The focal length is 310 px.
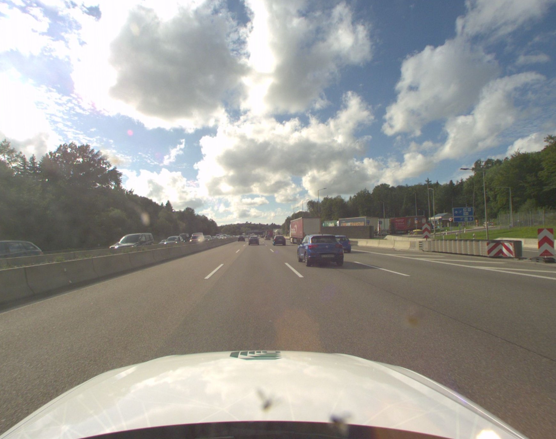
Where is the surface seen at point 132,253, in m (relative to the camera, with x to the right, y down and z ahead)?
(-7.49, 1.74, 15.11)

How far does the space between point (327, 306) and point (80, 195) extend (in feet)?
231

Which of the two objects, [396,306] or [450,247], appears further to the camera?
[450,247]

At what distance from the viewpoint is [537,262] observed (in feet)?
47.5

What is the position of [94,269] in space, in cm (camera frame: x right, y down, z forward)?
(-717, 191, 1133)

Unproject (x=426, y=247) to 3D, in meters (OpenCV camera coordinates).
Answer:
(10.85, 2.13, 24.00)

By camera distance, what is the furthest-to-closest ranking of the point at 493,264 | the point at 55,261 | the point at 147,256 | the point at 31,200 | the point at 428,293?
the point at 31,200 → the point at 147,256 → the point at 493,264 → the point at 55,261 → the point at 428,293

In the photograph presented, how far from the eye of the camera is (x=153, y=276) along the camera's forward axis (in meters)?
12.0

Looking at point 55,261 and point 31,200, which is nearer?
point 55,261

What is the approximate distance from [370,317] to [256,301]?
8.44ft

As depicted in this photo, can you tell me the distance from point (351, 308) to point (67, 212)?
7349 cm

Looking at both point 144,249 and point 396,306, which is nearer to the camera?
point 396,306

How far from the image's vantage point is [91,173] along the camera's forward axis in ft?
202

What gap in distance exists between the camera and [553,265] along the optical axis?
45.3ft

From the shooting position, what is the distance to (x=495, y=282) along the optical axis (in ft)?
31.5

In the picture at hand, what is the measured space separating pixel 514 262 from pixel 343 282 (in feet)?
34.4

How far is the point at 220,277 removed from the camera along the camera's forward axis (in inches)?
450

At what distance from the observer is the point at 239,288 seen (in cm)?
890

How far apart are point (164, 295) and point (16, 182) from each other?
223 feet

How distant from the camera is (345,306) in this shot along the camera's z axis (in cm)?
652

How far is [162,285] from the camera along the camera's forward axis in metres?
9.56

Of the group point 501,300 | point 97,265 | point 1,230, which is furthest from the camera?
point 1,230

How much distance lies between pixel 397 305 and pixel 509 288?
3.85 metres
